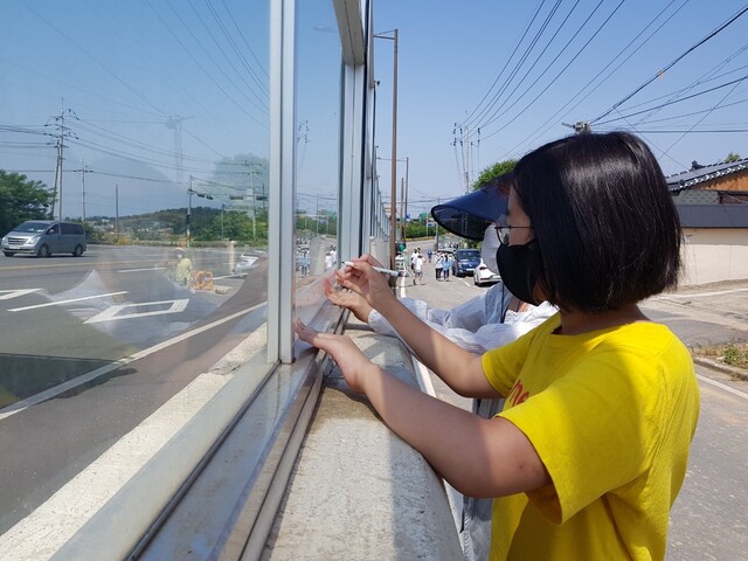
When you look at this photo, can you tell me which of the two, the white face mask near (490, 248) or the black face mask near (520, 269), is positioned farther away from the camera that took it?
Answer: the white face mask
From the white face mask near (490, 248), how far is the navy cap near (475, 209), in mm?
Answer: 115 millimeters
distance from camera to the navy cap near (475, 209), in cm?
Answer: 187.1 centimeters
